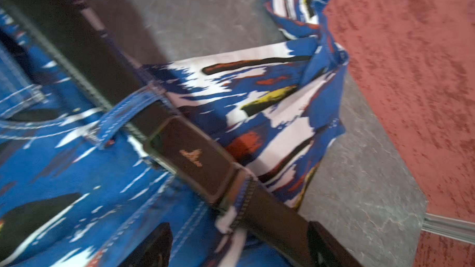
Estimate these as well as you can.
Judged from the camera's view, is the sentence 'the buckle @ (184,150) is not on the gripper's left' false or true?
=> false
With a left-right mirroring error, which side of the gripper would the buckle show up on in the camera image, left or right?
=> right
